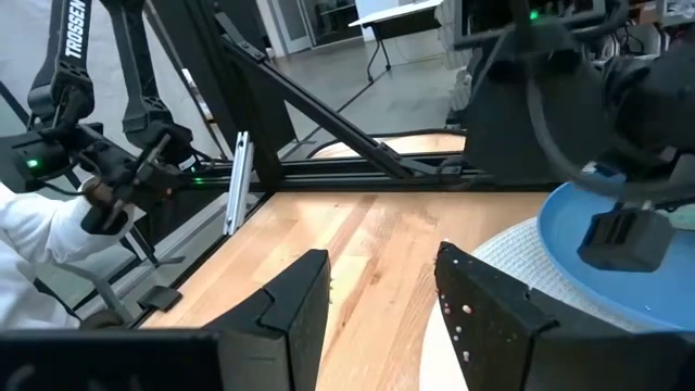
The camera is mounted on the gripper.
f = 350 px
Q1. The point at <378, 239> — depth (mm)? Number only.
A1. 386

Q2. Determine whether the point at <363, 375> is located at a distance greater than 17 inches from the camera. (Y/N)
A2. N

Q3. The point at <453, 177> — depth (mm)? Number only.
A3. 418

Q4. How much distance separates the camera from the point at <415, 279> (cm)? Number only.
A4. 32.1

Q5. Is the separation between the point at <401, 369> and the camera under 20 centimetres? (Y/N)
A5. N

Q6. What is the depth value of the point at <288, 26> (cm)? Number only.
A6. 467.8

